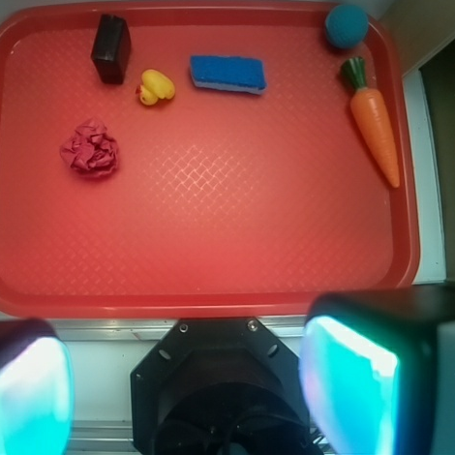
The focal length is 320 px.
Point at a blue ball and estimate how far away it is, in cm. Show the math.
Location: (346, 25)
Edge pixels: (325, 26), (368, 26)
Span in the image = 368 - 325 = 43 px
Actual span ≈ 4.0 cm
Distance = focal length × actual span / span in the image = 320 × 4.0 / 43 = 29.8 cm
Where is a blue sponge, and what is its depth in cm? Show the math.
Location: (227, 73)
Edge pixels: (190, 69), (264, 77)
Span in the image = √((264 - 190)² + (77 - 69)²) = 74 px
Actual span ≈ 6.9 cm
Distance = focal length × actual span / span in the image = 320 × 6.9 / 74 = 29.8 cm
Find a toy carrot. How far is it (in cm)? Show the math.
Location: (374, 131)
Edge pixels: (351, 58), (394, 187)
Span in the image = √((394 - 351)² + (187 - 58)²) = 136 px
Actual span ≈ 13.1 cm
Distance = focal length × actual span / span in the image = 320 × 13.1 / 136 = 30.8 cm
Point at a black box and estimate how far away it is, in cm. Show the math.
Location: (109, 49)
Edge pixels: (103, 83), (120, 17)
Span in the image = √((120 - 103)² + (83 - 17)²) = 68 px
Actual span ≈ 5.8 cm
Distance = focal length × actual span / span in the image = 320 × 5.8 / 68 = 27.3 cm
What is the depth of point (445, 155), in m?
0.30
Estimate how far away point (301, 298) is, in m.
0.28
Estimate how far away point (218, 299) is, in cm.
28.1
